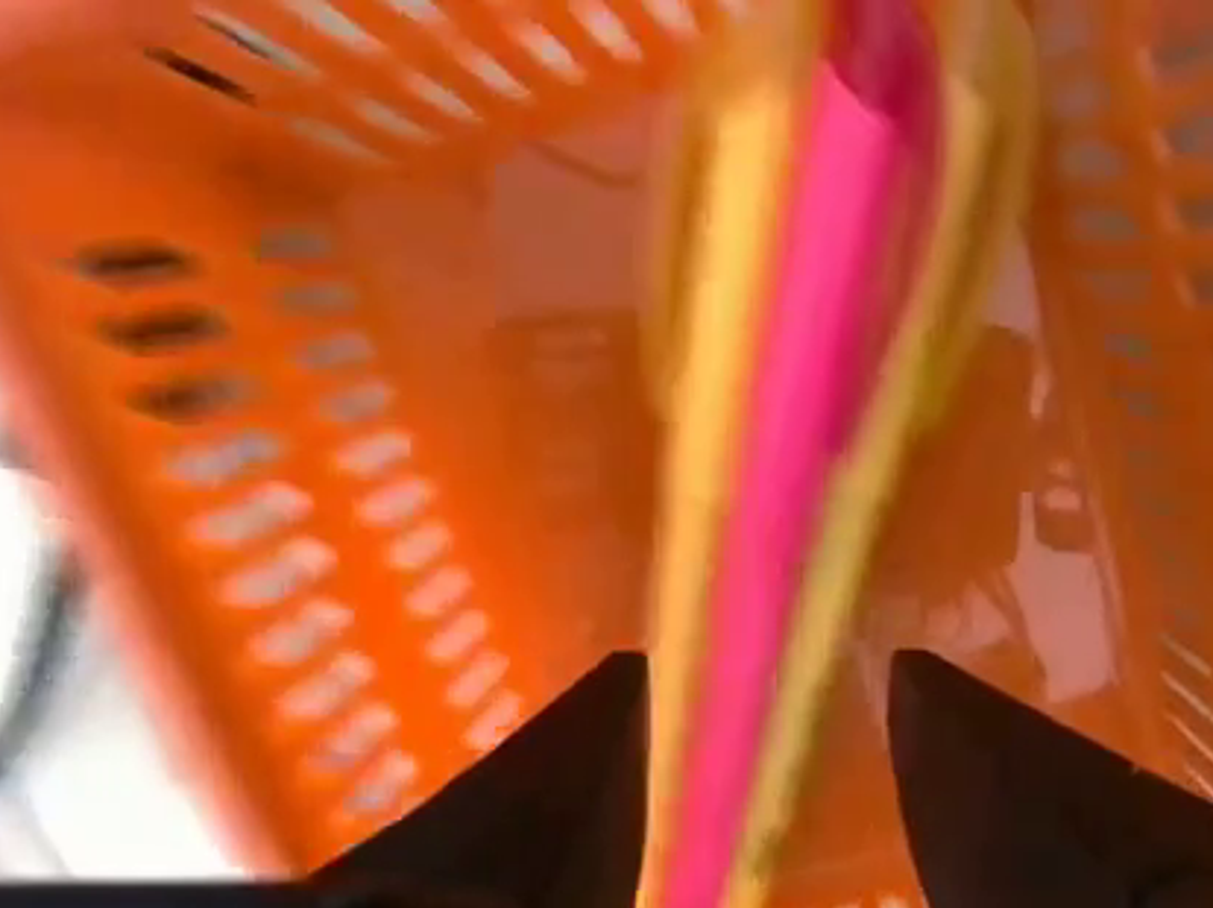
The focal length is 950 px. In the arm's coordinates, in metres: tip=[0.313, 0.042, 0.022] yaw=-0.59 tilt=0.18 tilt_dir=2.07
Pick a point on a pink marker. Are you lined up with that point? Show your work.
Pink marker: pixel (789, 502)
Going straight down, the gripper lands at: (786, 658)
Offset right in the image ≈ 0.000 m
Offset up in the image ≈ 0.020 m
Image right, in the arm's axes = (cos(yaw), sin(yaw)) = (cos(-0.59), sin(-0.59)) = (0.831, -0.556)
Image up, in the arm's axes = (-sin(yaw), cos(yaw)) = (0.556, 0.831)
Move = offset right × image right + offset up × image up = 0.000 × (0.831, -0.556) + 0.020 × (0.556, 0.831) = (0.011, 0.017) m
New position = tip + move = (0.313, 0.042) + (0.011, 0.017) = (0.324, 0.059) m
Length of the move = √(0.011² + 0.017²) = 0.02025 m
Lined up (within 0.02 m)? 0.02025 ≥ 0.02, so no
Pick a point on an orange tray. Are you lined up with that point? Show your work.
Orange tray: pixel (273, 440)
Going straight down, the gripper lands at: (786, 658)
Offset right in the image ≈ -0.056 m
Offset up in the image ≈ 0.030 m
Image right, in the arm's axes = (cos(yaw), sin(yaw)) = (cos(-0.59), sin(-0.59)) = (0.831, -0.556)
Image up, in the arm's axes = (-sin(yaw), cos(yaw)) = (0.556, 0.831)
Move = offset right × image right + offset up × image up = -0.056 × (0.831, -0.556) + 0.030 × (0.556, 0.831) = (-0.030, 0.056) m
New position = tip + move = (0.313, 0.042) + (-0.030, 0.056) = (0.283, 0.098) m
Length of the move = √((-0.030)² + 0.056²) = 0.064 m
Lined up (within 0.02 m)? 0.064 ≥ 0.02, so no
